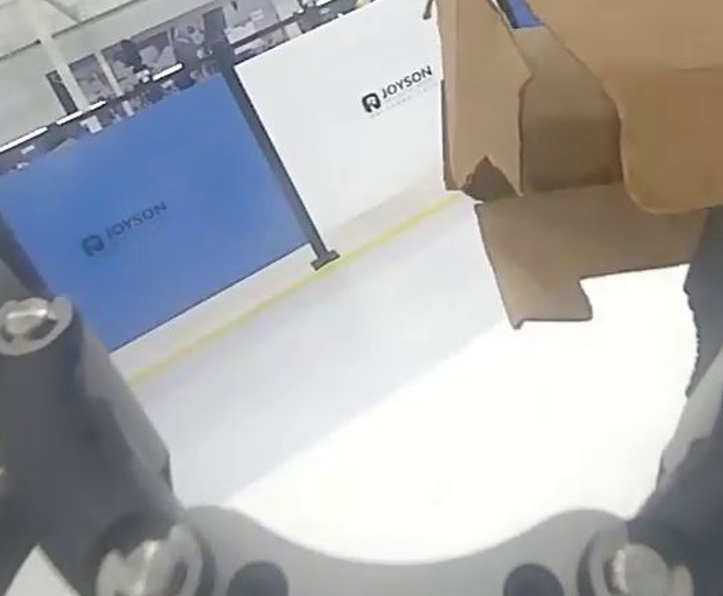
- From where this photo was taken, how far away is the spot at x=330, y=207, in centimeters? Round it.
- around 339 centimeters
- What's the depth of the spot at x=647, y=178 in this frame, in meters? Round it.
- around 0.11 meters
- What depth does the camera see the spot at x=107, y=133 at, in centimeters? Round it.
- around 300 centimeters
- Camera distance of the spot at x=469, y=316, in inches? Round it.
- around 89 inches
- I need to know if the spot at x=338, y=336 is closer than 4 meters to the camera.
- yes
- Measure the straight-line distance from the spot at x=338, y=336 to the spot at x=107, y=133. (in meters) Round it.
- around 1.46 meters
